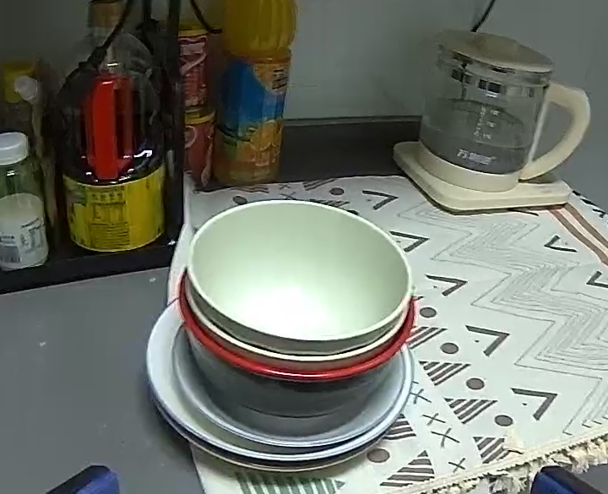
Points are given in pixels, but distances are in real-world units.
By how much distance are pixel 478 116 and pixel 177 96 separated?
0.364 meters

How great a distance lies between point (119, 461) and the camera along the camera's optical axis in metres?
0.419

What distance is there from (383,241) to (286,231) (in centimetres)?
7.5

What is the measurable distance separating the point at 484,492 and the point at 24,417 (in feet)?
1.206

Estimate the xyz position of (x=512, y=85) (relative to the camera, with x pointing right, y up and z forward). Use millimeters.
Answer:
(240, 193, 691)

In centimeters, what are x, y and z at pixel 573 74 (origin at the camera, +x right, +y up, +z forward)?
(44.8, 30.1, 96.4)

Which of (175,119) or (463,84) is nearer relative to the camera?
(175,119)

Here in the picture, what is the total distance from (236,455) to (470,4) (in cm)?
69.6

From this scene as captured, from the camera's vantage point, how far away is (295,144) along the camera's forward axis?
0.808 m

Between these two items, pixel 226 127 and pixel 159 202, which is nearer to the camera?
pixel 159 202

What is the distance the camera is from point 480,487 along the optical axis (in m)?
0.454

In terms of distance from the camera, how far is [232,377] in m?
0.385

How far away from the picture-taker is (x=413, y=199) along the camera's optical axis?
2.514ft

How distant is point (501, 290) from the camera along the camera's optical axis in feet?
2.088

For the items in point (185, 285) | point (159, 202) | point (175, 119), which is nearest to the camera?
point (185, 285)

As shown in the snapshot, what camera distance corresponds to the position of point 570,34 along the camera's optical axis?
2.987 ft

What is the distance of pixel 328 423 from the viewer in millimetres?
402

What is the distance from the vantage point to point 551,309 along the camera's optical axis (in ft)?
2.027

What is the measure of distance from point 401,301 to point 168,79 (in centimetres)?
29.3

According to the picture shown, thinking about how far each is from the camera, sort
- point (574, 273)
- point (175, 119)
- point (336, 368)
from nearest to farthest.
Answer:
point (336, 368) < point (175, 119) < point (574, 273)

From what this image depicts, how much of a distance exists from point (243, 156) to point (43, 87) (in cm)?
25.4

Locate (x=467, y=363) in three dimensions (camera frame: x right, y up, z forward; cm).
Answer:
(14.6, -10.2, 54.0)
